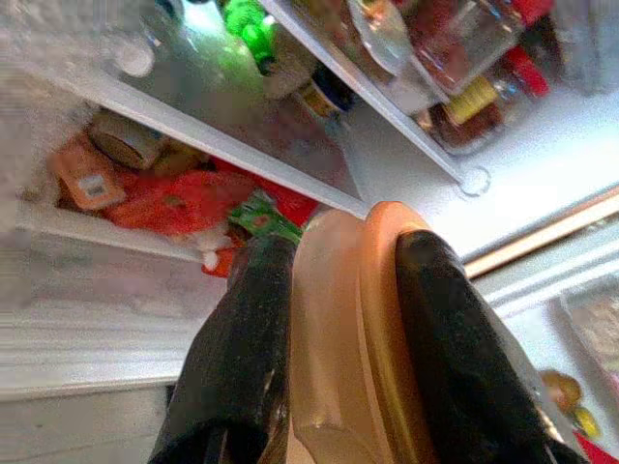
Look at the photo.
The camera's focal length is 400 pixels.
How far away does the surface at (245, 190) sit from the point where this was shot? 23.3 inches
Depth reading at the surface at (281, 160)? 20.6 inches
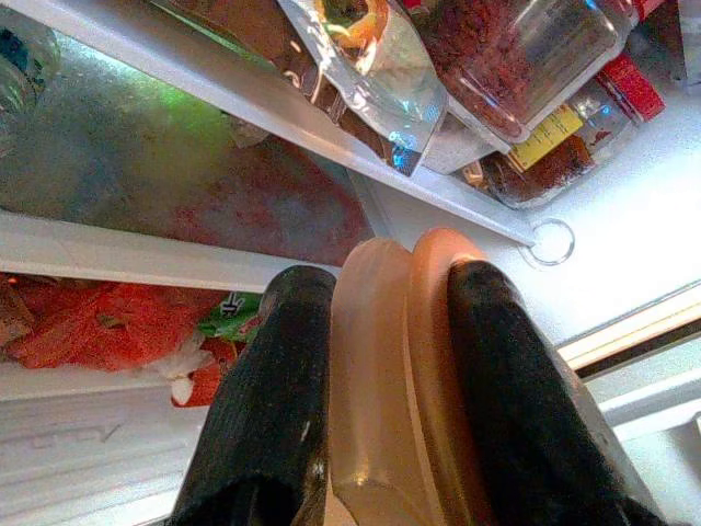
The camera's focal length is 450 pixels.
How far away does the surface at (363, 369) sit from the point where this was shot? 2.8 inches
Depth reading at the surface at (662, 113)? 16.8 inches
